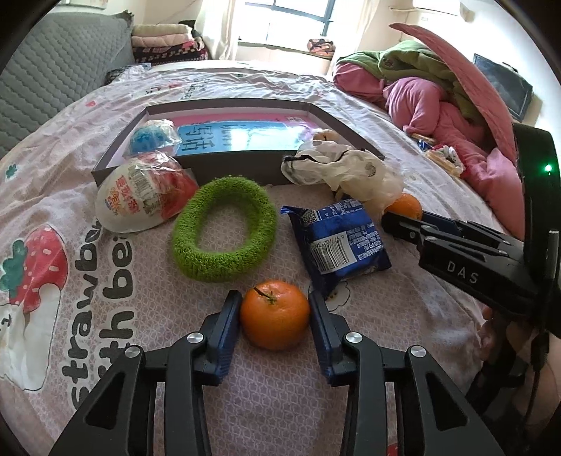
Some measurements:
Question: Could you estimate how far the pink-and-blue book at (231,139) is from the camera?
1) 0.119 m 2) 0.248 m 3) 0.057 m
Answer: 2

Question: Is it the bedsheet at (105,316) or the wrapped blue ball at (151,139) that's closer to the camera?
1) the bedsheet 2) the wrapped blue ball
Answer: 1

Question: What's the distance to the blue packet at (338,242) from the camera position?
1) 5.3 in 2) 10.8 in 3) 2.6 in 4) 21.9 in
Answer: 1

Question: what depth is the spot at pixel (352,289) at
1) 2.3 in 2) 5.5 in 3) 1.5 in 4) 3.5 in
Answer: 2

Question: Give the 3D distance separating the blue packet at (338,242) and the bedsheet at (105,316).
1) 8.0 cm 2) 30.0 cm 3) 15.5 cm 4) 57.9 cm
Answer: 3

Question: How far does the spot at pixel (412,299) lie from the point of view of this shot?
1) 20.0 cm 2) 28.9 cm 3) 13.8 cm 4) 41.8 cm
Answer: 3

